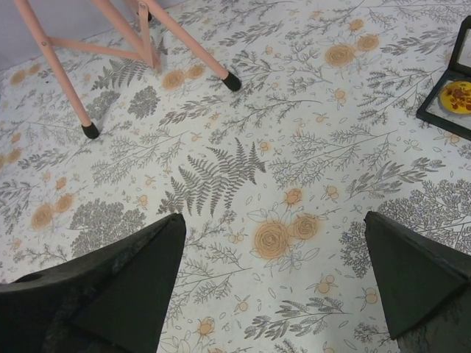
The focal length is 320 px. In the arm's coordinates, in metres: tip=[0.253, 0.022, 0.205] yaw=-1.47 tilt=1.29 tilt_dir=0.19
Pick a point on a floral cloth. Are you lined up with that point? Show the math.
Floral cloth: at (274, 217)
Spot straight below the gripper: (333, 271)
Error right in the image ≈ -0.064 m
Error up in the image ≈ 0.064 m
Image right, in the arm's axes = (cos(yaw), sin(yaw)) = (cos(-1.47), sin(-1.47)) = (0.101, -0.995)
Image up, in the arm's axes = (-sin(yaw), cos(yaw)) = (0.995, 0.101)
Move = error right × image right + error up × image up = -0.064 × (0.101, -0.995) + 0.064 × (0.995, 0.101) = (0.057, 0.070) m
Target = tip + move = (0.253, 0.022) + (0.057, 0.070) = (0.310, 0.092) m
Length of the move = √(0.057² + 0.070²) = 0.090 m
Lined up (within 0.02 m)? 0.090 ≥ 0.02, so no
